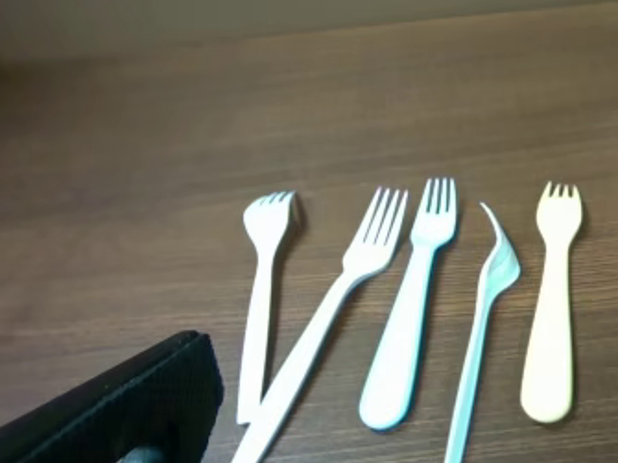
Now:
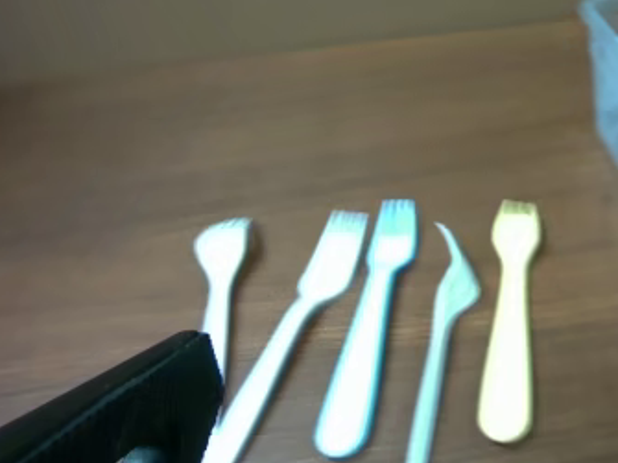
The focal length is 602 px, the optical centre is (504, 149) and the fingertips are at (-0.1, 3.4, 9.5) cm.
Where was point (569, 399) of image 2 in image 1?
[612, 382]
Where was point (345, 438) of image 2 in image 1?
[387, 411]
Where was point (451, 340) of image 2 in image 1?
[492, 320]
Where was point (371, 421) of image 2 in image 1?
[413, 396]
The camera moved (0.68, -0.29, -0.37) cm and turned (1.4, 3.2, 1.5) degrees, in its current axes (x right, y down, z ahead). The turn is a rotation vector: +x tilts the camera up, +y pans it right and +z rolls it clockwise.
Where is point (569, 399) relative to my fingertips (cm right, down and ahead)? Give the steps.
In image 1: (612, 382)
Lens distortion: small
With the camera's turn undone = (612, 382) rotated by (-1.4, -3.2, -1.5) degrees = (585, 394)
Shift in x = 585 − 569 = 16 px
Pixels from centre = 585 − 504 = 81 px
Depth = (focal length × move right − pixels from centre × move ahead) ÷ shift = (602 × 0.68 − 81 × (-0.37)) ÷ 16 = (409.36 − (-29.97)) ÷ 16 = 439.33 ÷ 16 = 27.5 cm
Right of the camera = (x − centre x) × depth ÷ focal length = (569 − 504) × 27.5 ÷ 602 = 3.0 cm
Down from the camera = (y − centre y) × depth ÷ focal length = (399 − 149) × 27.5 ÷ 602 = 11.4 cm
Offset = (right, down, depth) − fingertips = (3.0, 11.4, 27.5) − (-0.1, 3.4, 9.5) = (3.1, 8.0, 18.0) cm
Is that point where the fingertips would close? no
